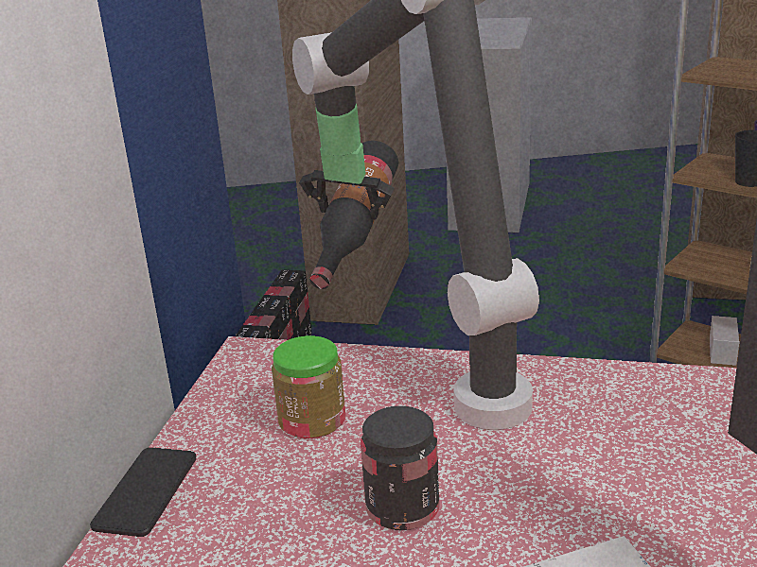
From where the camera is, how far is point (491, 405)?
1.125 meters

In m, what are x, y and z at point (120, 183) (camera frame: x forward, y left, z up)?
(1.289, 0.360, 0.139)

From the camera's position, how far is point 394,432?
95.7cm

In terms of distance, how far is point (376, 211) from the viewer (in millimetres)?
1427

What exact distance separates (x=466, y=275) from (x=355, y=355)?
0.975 feet

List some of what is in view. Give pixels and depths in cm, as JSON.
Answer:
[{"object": "bottle", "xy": [351, 214], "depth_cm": 141.3}]

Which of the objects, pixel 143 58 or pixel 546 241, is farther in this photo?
pixel 546 241

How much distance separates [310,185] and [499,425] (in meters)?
0.519

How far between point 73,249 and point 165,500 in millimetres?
351

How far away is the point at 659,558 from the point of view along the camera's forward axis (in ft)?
3.045

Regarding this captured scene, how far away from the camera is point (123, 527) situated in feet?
3.297

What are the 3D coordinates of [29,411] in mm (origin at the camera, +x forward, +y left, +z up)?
(1101, 416, -153)

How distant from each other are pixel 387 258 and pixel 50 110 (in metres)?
1.887

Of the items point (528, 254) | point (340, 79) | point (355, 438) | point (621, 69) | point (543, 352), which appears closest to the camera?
point (355, 438)

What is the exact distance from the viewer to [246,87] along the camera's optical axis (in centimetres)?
387.0

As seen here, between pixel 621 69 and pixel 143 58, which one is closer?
pixel 143 58

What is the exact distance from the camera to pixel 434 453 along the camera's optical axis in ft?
3.161

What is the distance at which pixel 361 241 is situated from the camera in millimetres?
1429
